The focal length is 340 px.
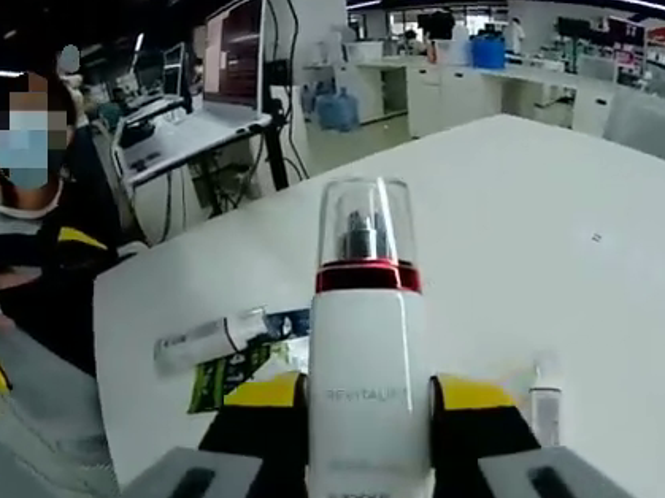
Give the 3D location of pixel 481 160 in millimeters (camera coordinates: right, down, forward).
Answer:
(297, -176, 606)

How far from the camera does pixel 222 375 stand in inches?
11.04

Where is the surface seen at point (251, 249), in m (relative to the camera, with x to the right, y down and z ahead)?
(-0.112, 0.002, 0.454)

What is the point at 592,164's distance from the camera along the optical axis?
54.3cm

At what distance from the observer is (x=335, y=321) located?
105 mm

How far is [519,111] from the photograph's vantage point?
7.959 ft

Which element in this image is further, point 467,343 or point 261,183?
point 261,183

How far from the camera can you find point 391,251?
0.117 meters

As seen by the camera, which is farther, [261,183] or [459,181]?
[261,183]

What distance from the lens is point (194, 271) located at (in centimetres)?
43.1

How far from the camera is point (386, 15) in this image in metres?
4.516

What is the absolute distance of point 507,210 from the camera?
0.443 metres

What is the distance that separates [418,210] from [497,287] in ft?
0.631

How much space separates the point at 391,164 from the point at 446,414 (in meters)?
0.609

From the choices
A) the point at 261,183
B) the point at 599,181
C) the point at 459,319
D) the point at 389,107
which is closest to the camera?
the point at 459,319

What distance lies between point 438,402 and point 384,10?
19.911 feet

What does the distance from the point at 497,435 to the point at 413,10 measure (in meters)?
6.064
